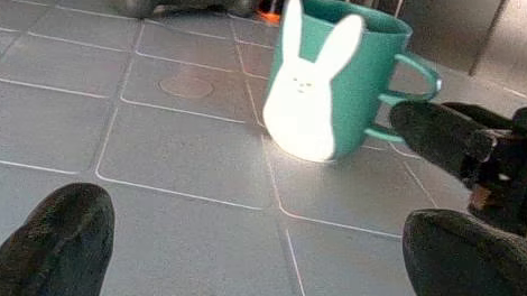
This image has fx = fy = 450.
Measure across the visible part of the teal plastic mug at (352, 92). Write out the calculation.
Real size: about 10.5 cm
Edge pixels: (340, 156), (370, 8)
Apparent size = sqrt((370 - 340)^2 + (156 - 8)^2) = 151 px
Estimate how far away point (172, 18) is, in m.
0.558
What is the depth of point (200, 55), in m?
0.464
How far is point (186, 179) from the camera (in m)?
0.270
